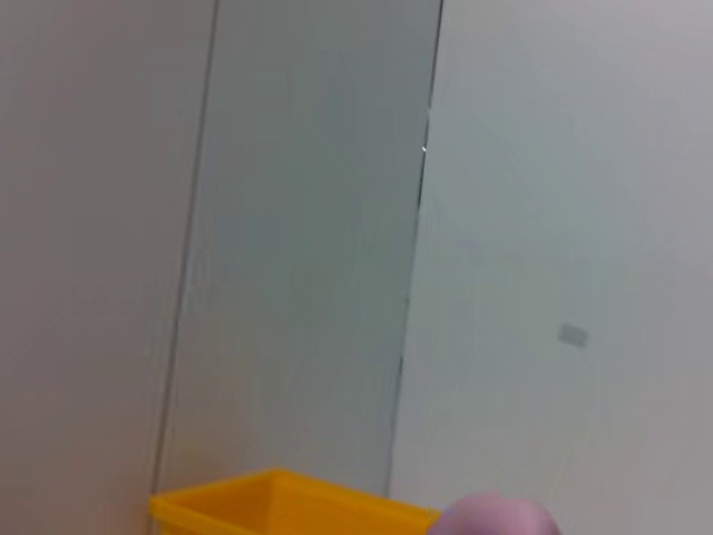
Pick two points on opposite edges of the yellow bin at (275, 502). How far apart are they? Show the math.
True span ≈ 17.8 cm
Edges: (150, 502), (396, 502)
Span in the image = 396 - 150 = 246 px
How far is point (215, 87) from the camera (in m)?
0.508
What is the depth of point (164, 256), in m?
0.476
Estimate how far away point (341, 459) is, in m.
0.728
